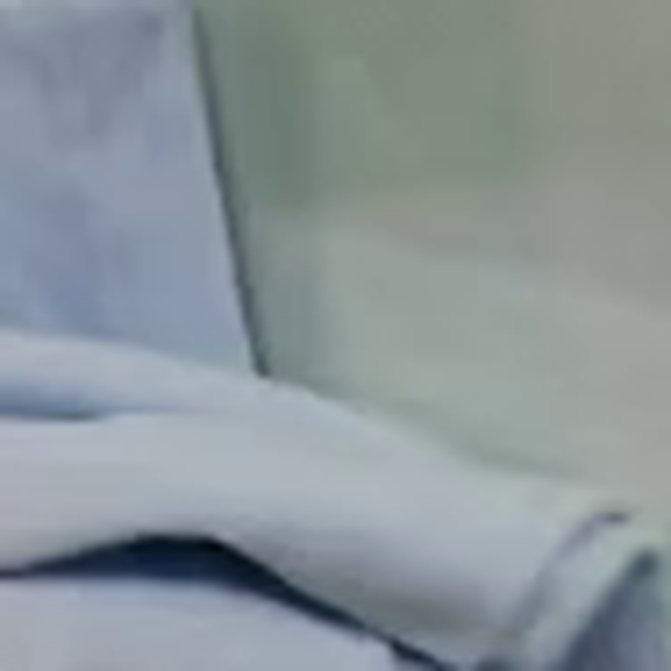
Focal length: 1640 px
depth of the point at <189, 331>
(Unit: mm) 207 millimetres
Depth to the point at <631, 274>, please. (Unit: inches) 6.8 inches
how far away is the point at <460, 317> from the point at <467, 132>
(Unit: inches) 0.8 inches
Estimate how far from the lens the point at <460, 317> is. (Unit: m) 0.183 metres
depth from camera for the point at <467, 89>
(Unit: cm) 17.8 centimetres
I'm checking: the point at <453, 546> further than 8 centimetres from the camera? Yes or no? Yes
